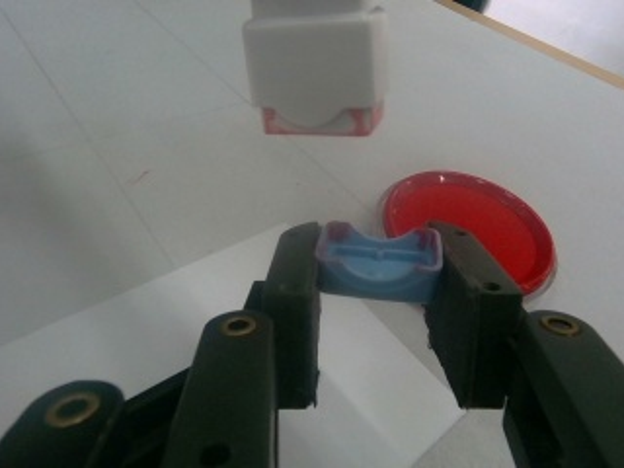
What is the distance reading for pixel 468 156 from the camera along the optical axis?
246 mm

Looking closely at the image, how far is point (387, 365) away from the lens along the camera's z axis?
14.7cm

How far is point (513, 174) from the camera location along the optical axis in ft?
0.779

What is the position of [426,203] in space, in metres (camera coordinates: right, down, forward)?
(0.052, -0.014, 0.191)

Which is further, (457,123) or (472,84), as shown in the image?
(472,84)

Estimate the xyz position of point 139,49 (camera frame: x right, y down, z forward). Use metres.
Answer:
(-0.117, -0.125, 0.293)

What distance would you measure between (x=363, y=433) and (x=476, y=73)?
301mm

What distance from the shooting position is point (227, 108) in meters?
0.255

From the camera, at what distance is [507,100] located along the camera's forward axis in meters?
0.305

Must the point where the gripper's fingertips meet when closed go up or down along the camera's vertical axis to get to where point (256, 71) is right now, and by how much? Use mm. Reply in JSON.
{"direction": "up", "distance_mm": 35}

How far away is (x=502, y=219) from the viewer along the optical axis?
18.9 cm

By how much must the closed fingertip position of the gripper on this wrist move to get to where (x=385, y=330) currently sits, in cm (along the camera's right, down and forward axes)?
(1.3, 3.0, 4.6)

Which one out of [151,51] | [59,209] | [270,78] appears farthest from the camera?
[151,51]

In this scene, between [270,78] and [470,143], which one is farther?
[470,143]

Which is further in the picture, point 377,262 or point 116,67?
point 116,67

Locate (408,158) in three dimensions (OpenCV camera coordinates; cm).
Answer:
(5.5, -4.3, 23.8)

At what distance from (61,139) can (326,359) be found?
174 millimetres

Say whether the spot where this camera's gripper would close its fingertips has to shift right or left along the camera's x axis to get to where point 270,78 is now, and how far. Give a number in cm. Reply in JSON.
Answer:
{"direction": "left", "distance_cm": 2.2}

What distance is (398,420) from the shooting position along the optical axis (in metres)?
0.134

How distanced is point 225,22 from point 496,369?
0.347 meters

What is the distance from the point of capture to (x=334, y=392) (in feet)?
0.456

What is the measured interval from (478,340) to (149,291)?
12.8 cm

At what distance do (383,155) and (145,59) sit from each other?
172 millimetres

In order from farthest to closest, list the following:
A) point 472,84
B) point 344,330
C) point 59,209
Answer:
point 472,84 > point 59,209 > point 344,330

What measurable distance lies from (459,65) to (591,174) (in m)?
0.146

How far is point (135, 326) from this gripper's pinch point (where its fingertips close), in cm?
8.8

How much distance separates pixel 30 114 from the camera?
0.757 ft
